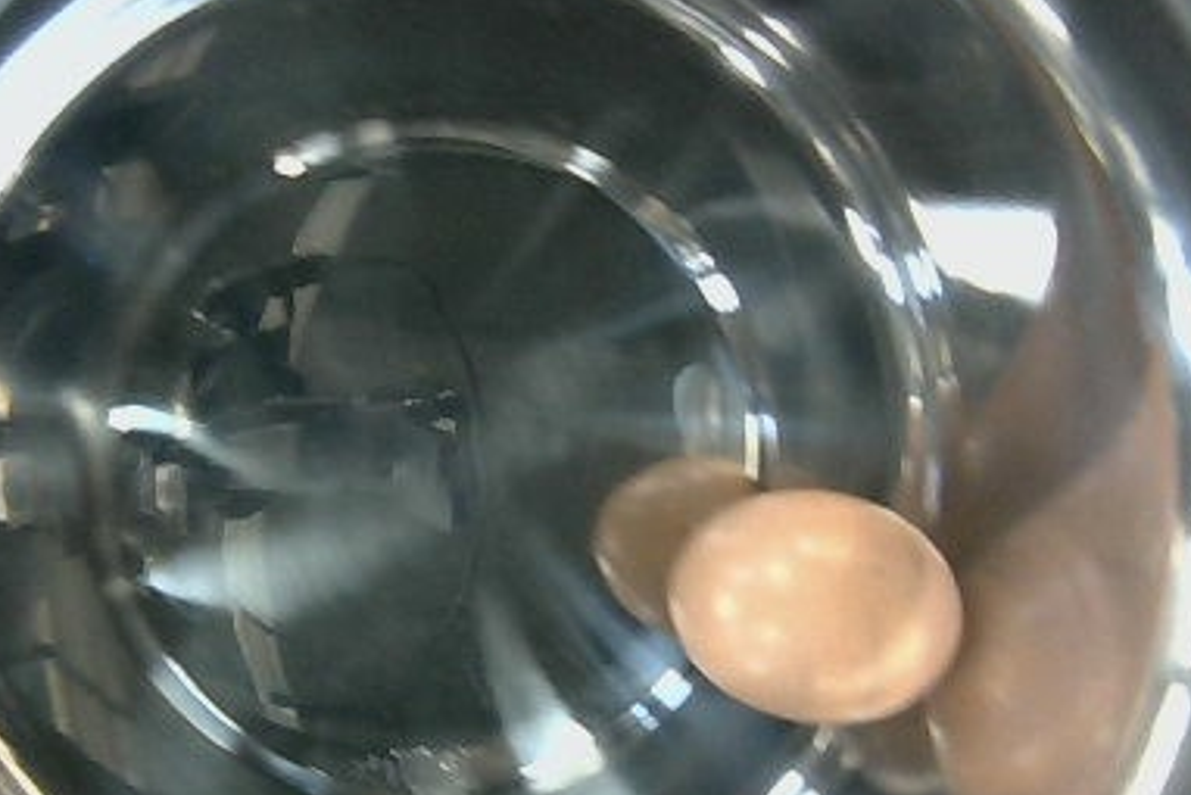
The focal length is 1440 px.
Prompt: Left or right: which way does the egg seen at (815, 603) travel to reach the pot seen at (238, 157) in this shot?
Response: left

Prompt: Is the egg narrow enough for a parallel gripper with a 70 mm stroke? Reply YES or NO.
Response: YES

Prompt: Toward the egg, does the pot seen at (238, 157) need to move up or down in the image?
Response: down

